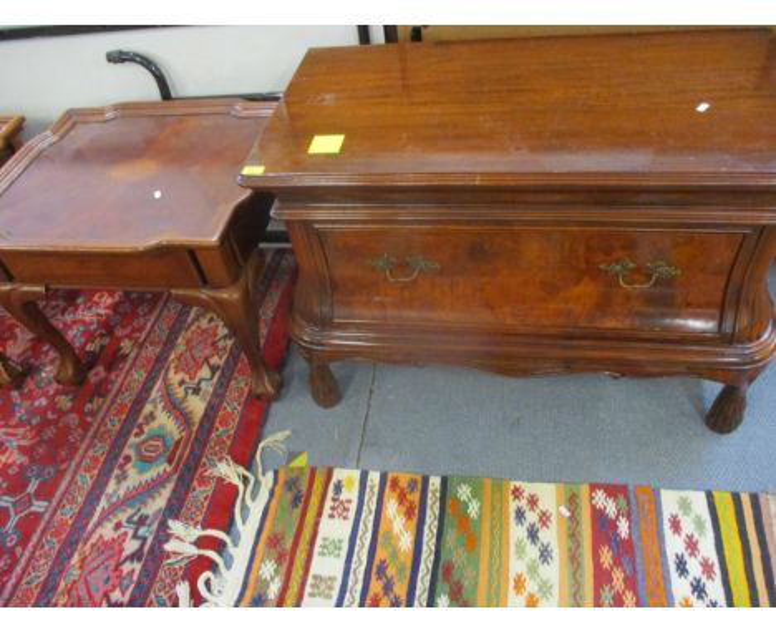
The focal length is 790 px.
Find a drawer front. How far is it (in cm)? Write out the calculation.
Location: (531, 276)
Edges: (329, 273), (727, 279)
Span in the image = sqrt((727 - 329)**2 + (279 - 273)**2) = 398 px
Actual span ~ 73.9 cm
Depth = focal length * actual span / span in the image = 790 * 73.9 / 398 = 146.7 cm
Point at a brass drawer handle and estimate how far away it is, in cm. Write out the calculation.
Location: (650, 268)
Edges: (601, 269), (680, 273)
Span in the image = sqrt((680 - 601)**2 + (273 - 269)**2) = 79 px
Actual span ~ 14.1 cm
Depth = focal length * actual span / span in the image = 790 * 14.1 / 79 = 141.0 cm
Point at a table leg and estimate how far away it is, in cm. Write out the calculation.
Location: (239, 321)
Edges: (224, 287), (272, 397)
Span in the image = sqrt((272 - 224)**2 + (397 - 287)**2) = 120 px
Actual span ~ 25.1 cm
Depth = focal length * actual span / span in the image = 790 * 25.1 / 120 = 165.2 cm
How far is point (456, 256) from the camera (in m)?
1.460
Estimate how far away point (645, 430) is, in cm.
175.3
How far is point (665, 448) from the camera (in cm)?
171.7
